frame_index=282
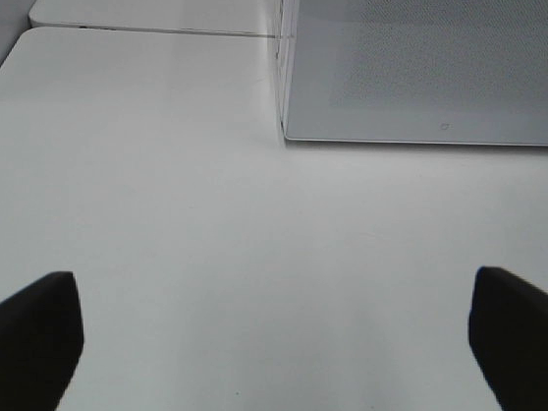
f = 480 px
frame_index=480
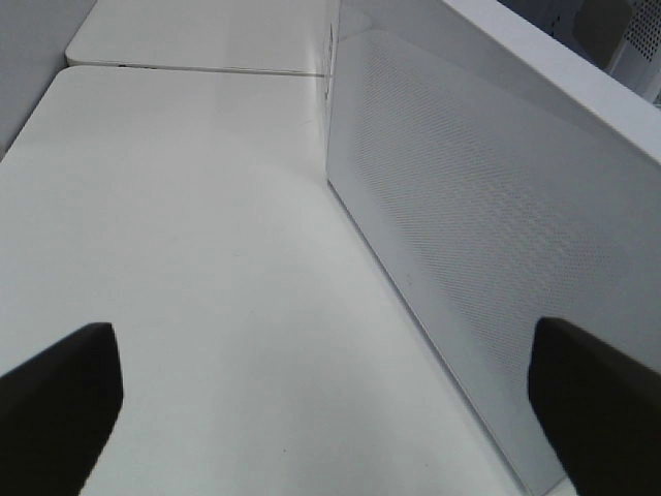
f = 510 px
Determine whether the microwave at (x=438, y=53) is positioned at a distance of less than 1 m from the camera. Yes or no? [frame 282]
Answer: yes
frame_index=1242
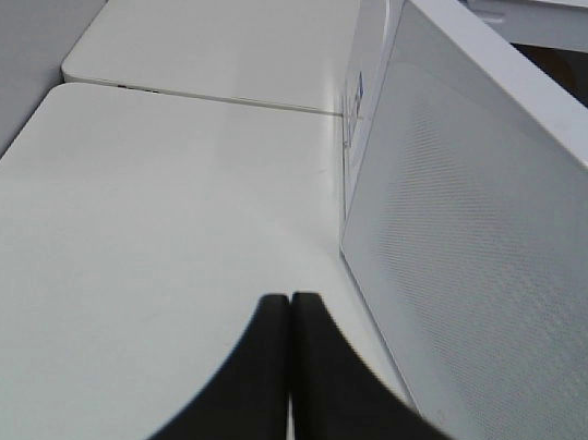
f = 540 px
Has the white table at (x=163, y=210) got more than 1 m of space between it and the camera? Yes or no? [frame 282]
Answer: no
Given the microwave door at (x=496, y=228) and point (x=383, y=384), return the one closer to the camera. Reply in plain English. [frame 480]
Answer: Of the microwave door at (x=496, y=228) and point (x=383, y=384), the lower depth value goes to the microwave door at (x=496, y=228).
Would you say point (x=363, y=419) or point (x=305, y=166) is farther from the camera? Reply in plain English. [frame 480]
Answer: Between point (x=363, y=419) and point (x=305, y=166), the object deeper in the scene is point (x=305, y=166).
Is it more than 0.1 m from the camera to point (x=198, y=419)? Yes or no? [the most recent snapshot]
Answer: no
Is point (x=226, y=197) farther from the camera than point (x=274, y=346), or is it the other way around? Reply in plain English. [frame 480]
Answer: Of point (x=226, y=197) and point (x=274, y=346), the more remote from the camera is point (x=226, y=197).
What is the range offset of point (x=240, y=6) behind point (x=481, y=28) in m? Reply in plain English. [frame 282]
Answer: Point (x=240, y=6) sits deeper in the scene than point (x=481, y=28), by 0.295 m.
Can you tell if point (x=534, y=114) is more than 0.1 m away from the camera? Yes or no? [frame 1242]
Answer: yes
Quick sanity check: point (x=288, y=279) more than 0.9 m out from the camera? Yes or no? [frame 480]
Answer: no
